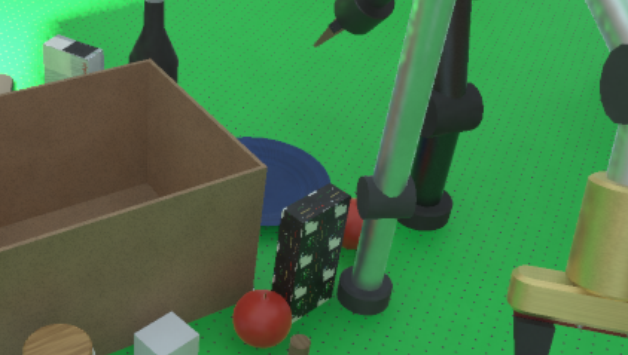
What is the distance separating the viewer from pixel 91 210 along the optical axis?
1.264 metres

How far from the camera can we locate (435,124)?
1217 millimetres

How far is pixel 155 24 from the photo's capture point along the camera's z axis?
123.8cm

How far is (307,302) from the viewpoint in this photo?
44.72 inches

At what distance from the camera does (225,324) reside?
1.116 meters

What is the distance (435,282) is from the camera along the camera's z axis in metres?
1.239
